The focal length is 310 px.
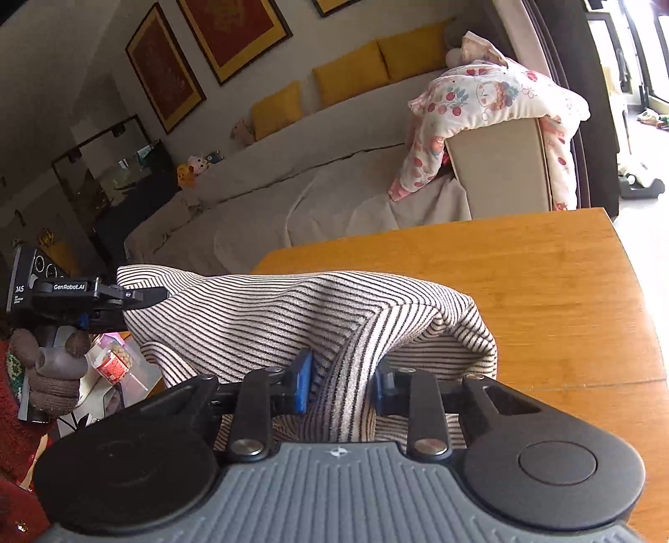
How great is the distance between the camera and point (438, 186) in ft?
2.440

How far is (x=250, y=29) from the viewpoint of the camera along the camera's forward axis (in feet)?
4.520

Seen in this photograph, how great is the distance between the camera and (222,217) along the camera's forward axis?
5.360 feet

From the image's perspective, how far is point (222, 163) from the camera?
1.973 m

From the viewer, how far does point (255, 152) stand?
1793 millimetres

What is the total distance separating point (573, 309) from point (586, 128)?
1.051 metres

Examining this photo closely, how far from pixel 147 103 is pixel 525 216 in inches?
122.03

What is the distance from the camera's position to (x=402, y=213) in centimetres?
83.6

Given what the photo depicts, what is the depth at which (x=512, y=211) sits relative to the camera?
69.0 cm

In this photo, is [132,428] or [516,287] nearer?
[132,428]

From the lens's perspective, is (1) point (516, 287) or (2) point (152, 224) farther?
(2) point (152, 224)

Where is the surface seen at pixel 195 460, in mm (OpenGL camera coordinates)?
(-28, -35, -50)

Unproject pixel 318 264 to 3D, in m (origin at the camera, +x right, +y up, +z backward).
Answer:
(-0.032, 0.029, -0.493)

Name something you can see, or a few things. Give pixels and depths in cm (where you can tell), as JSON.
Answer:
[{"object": "grey sofa", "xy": [292, 196], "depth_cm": 123.8}, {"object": "wooden bench", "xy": [522, 272], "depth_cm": 28.7}, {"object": "cherry-print blanket", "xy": [494, 96], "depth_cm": 51.7}, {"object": "striped garment", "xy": [292, 317]}]

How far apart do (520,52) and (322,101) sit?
111.7 cm

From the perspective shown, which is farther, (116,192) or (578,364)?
(116,192)

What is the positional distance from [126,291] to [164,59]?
8.711 feet

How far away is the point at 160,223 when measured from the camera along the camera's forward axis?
7.004 ft
